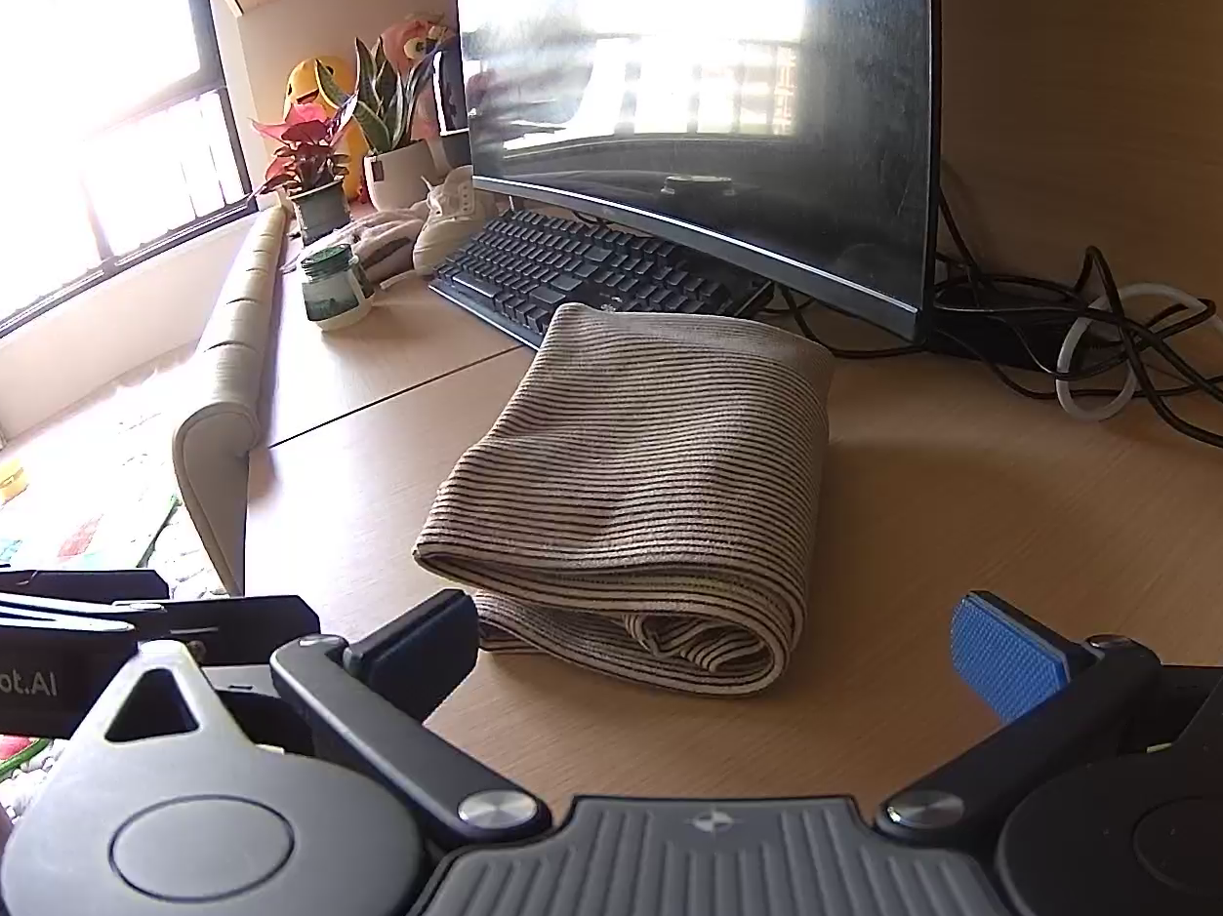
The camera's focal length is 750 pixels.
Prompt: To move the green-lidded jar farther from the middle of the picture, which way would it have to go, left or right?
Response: Left

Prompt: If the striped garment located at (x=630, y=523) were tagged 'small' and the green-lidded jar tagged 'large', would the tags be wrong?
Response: Yes

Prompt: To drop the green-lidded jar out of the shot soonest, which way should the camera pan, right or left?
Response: Right

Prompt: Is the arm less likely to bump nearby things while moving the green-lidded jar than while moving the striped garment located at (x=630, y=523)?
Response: Yes

